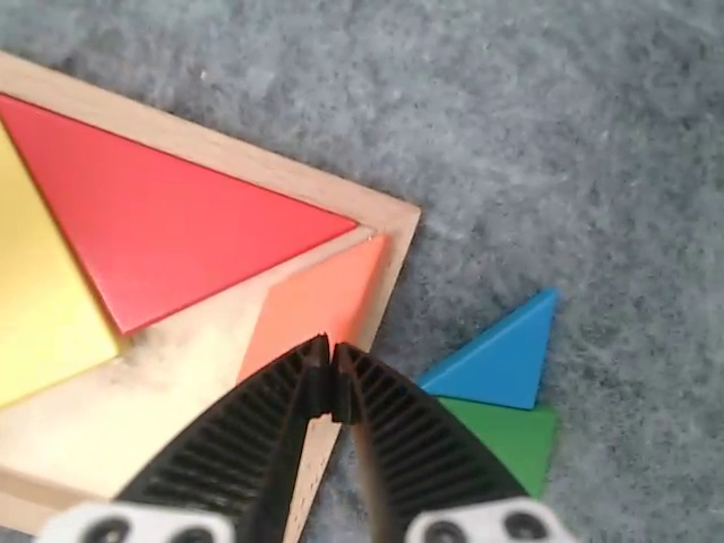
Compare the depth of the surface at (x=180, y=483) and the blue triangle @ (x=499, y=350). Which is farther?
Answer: the blue triangle @ (x=499, y=350)
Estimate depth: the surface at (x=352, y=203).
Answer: 13.6 cm
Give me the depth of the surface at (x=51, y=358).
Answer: 13.6 cm
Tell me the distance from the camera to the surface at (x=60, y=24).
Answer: 13.7 cm
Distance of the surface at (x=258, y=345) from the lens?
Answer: 14.1 cm
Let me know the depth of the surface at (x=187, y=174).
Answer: 13.2 cm
